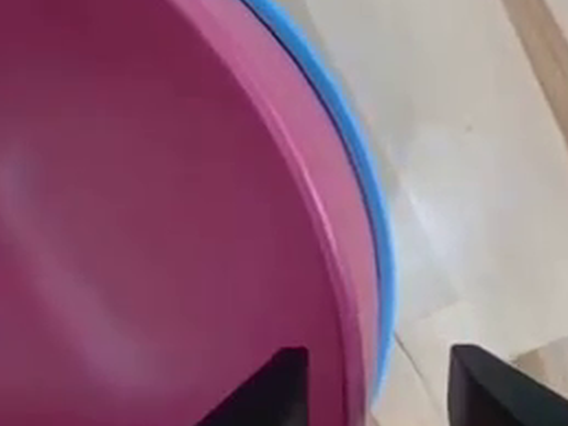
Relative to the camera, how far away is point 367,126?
0.189m

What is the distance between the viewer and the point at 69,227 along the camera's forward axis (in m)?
0.172

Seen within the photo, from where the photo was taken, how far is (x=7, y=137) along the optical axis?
0.166 m

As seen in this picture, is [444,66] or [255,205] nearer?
[255,205]

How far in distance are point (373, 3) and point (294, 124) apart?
0.094 m

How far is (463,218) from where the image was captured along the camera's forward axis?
191mm

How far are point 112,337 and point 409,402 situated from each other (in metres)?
0.092

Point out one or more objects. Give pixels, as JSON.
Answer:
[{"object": "blue wall", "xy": [341, 102]}]

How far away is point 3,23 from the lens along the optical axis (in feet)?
0.486

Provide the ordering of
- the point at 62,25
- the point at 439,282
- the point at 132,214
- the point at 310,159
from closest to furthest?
1. the point at 310,159
2. the point at 62,25
3. the point at 132,214
4. the point at 439,282

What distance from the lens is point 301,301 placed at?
146mm

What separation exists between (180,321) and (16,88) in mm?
63

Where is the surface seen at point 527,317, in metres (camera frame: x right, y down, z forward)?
(0.069, 0.029, 0.195)

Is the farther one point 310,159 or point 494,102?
point 494,102

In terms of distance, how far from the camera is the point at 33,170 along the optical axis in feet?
0.555

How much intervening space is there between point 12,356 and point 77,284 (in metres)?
0.023

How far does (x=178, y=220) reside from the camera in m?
0.165

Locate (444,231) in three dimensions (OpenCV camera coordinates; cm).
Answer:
(4.4, 0.5, 19.3)
